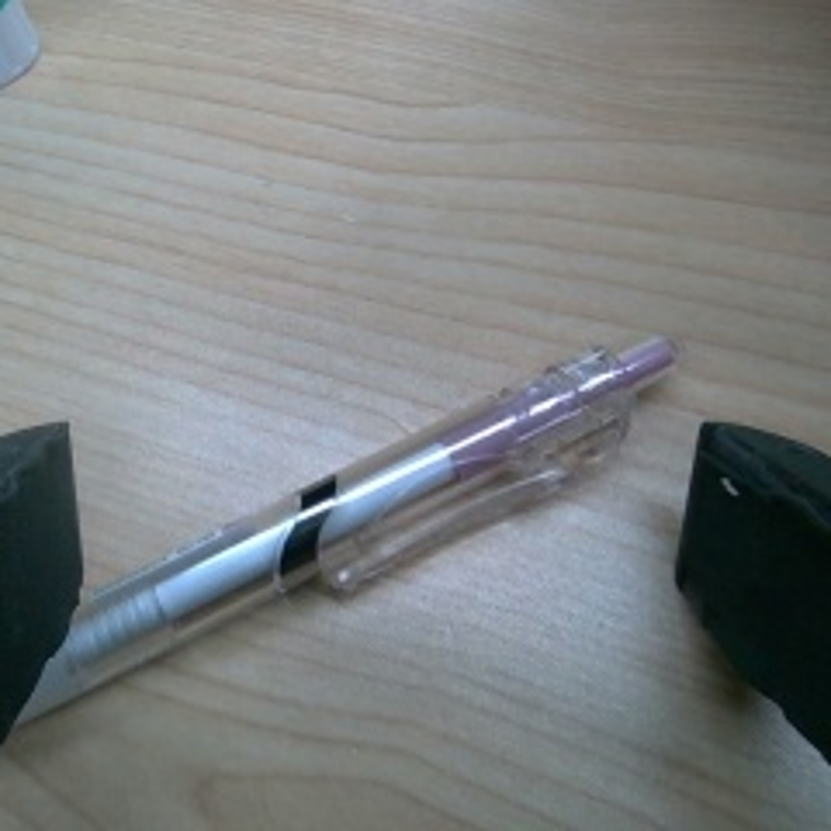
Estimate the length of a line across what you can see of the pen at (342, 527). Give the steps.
Actual size ≈ 1.6 cm
Edge pixels: (320, 479), (369, 583)
Apparent size = √((369 − 320)² + (583 − 479)²) = 115 px
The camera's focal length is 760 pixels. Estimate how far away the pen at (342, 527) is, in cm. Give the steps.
Distance = focal length × actual size / apparent size = 760 × 1.6 / 115 = 10.6 cm
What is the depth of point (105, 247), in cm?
14.5
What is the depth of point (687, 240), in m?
0.126
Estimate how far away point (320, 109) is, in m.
0.155
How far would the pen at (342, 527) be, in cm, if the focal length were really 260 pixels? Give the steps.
Distance = focal length × actual size / apparent size = 260 × 1.6 / 115 = 3.6 cm
